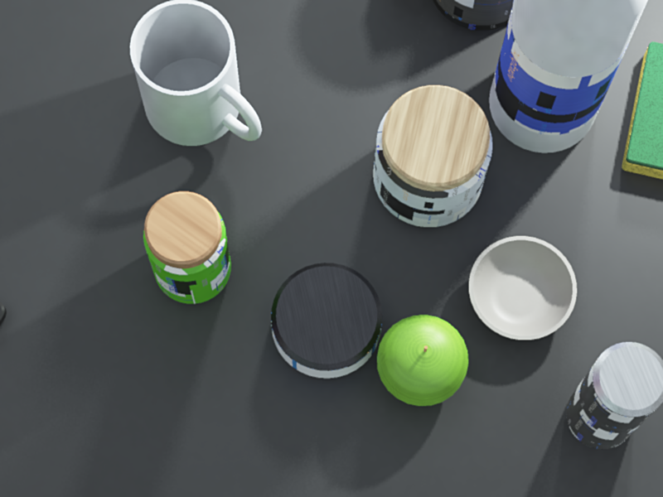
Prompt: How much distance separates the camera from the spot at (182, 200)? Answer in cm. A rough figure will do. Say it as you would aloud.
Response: One hundred twenty centimetres.

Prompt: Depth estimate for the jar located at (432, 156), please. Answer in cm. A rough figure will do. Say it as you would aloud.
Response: One hundred twenty-two centimetres.

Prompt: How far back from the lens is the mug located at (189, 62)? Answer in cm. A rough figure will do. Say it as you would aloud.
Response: One hundred thirty-four centimetres.

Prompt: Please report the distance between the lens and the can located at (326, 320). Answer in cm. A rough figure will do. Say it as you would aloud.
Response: One hundred twenty-five centimetres.

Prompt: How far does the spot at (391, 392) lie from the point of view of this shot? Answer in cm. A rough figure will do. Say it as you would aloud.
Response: One hundred twenty-three centimetres.

